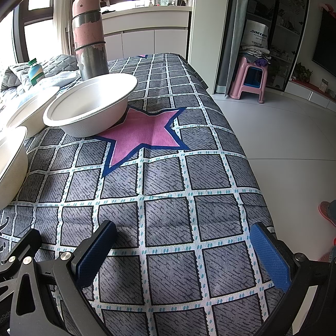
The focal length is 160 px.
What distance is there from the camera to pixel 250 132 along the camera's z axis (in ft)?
4.56

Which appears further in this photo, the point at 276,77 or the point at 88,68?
the point at 276,77

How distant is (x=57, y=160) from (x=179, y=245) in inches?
9.49

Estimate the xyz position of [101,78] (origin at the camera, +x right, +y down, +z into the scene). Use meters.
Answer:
(-0.146, -0.194, 0.284)

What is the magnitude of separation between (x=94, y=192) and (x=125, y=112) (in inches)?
6.87

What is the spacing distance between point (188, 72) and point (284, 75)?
2.76 meters

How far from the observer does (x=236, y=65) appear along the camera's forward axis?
163.5 cm

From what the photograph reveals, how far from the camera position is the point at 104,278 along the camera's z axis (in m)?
0.13

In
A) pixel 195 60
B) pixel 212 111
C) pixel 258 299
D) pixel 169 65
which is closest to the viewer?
pixel 258 299

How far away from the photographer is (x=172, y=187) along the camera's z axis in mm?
196

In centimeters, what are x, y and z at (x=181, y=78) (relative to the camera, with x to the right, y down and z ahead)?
(3.1, -24.5, 38.4)

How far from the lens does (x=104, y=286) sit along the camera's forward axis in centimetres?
12.6

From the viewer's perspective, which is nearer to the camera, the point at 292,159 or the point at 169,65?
the point at 169,65

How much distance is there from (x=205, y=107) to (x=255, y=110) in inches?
69.28

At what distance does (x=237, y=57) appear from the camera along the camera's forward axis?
1.56 meters

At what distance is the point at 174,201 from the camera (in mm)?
185

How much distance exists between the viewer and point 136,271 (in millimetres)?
138

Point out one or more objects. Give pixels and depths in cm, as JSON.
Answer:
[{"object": "pink stool", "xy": [249, 77], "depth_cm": 174.6}]
